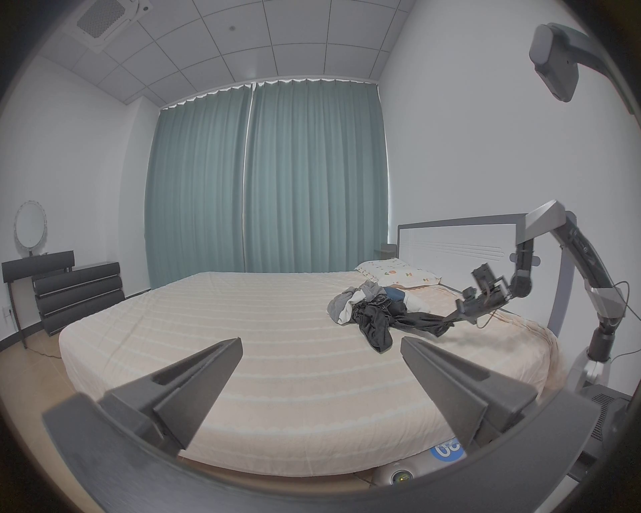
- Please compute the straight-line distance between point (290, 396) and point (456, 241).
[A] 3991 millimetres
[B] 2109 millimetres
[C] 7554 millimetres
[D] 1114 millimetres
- [D]
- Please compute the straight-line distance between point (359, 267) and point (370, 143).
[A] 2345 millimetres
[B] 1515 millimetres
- [B]
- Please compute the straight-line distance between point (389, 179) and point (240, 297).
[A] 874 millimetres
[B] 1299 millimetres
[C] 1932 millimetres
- [C]
